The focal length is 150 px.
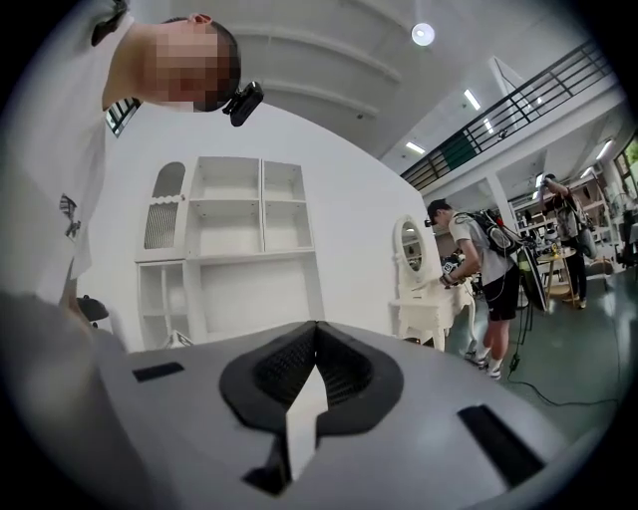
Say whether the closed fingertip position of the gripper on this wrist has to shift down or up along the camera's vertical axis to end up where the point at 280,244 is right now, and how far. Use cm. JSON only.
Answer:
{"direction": "up", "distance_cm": 9.1}

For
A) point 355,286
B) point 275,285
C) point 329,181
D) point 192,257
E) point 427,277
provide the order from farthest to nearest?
1. point 427,277
2. point 329,181
3. point 355,286
4. point 275,285
5. point 192,257

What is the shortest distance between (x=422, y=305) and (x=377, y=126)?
5.778m

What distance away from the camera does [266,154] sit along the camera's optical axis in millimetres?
1135

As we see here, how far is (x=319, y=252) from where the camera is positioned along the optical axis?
3.676 feet

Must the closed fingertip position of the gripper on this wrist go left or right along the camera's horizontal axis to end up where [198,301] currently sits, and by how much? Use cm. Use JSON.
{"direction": "left", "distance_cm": 67.4}

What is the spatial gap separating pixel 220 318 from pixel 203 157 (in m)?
0.998

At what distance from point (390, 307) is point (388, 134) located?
17.808 feet

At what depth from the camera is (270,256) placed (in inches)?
33.10

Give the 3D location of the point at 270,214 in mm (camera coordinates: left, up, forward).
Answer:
(342, 244, 1001)

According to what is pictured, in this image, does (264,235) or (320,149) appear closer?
(264,235)

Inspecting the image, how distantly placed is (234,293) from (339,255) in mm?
798

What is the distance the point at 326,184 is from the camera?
1.300 metres

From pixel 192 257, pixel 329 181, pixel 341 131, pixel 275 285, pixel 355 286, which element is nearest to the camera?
pixel 192 257

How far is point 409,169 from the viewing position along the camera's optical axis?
3.822m

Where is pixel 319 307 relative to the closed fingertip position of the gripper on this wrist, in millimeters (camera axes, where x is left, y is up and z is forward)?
(-2, -293, 769)

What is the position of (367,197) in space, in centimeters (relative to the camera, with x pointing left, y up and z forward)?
(-48.3, 53.6, 146.9)

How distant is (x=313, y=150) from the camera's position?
1351 millimetres

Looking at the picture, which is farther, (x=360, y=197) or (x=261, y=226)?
(x=360, y=197)

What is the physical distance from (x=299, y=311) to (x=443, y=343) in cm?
109.4

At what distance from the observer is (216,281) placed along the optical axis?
83.3 centimetres

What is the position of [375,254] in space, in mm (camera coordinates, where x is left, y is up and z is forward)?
(-504, -42, 1335)

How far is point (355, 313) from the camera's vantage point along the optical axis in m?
1.124

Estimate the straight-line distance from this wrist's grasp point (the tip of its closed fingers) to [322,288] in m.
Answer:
0.760

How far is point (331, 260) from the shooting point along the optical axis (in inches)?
45.13

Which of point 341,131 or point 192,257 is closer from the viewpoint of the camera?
point 192,257

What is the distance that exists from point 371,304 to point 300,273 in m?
0.657
